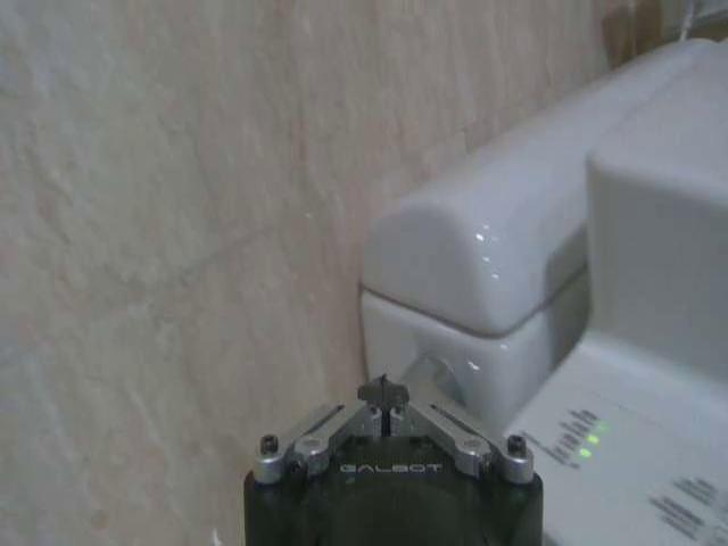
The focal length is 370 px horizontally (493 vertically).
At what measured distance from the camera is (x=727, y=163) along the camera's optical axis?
0.156 meters

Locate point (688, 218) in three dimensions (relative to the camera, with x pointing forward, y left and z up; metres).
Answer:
(0.159, -0.141, 0.020)

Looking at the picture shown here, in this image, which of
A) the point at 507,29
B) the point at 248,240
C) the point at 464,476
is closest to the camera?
the point at 464,476

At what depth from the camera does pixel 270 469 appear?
0.113 meters

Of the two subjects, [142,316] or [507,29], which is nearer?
[142,316]

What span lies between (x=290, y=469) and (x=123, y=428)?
0.233 m

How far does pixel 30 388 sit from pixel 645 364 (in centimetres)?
38.0

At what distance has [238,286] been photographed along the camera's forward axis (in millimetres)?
314

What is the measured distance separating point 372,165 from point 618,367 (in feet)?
0.806

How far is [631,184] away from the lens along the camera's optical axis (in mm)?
172

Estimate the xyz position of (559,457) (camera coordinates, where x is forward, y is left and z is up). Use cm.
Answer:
(16.8, -8.9, -6.1)

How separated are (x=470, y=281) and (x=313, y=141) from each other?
7.12 inches

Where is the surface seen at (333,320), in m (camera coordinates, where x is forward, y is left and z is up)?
(0.365, 0.031, -0.030)

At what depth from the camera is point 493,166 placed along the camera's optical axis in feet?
0.909

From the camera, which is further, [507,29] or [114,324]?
[507,29]

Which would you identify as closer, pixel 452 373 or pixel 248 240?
pixel 452 373

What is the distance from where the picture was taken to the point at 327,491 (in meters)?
0.110

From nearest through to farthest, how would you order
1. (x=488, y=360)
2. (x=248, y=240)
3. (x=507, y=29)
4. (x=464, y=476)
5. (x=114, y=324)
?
1. (x=464, y=476)
2. (x=488, y=360)
3. (x=114, y=324)
4. (x=248, y=240)
5. (x=507, y=29)

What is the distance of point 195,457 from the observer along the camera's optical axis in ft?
1.019

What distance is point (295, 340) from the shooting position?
34.7cm

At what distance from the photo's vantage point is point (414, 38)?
1.249 ft

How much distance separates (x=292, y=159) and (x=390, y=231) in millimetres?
104

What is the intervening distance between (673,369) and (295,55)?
1.055ft
